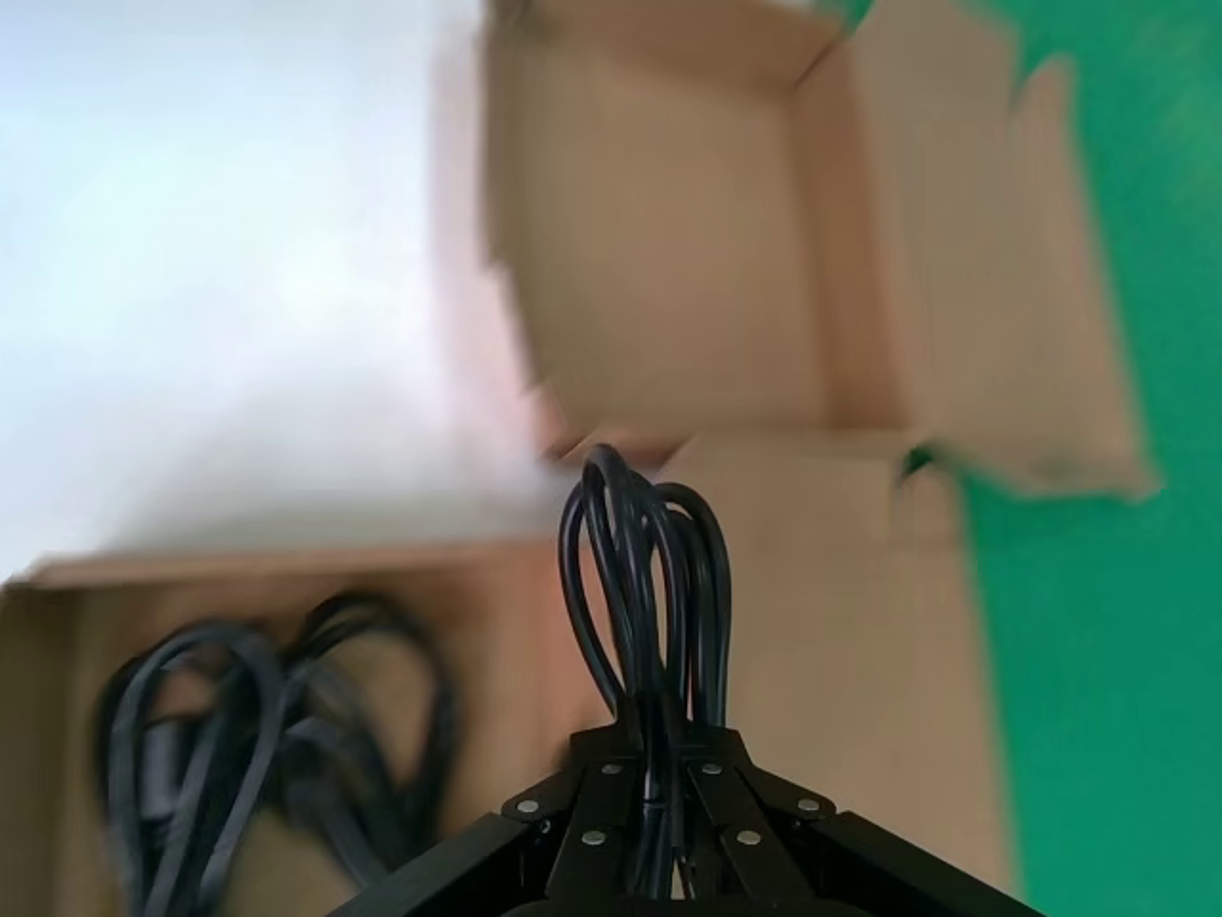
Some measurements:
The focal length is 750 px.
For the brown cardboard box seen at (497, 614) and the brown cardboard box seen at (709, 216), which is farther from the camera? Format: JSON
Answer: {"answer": "brown cardboard box seen at (709, 216)"}
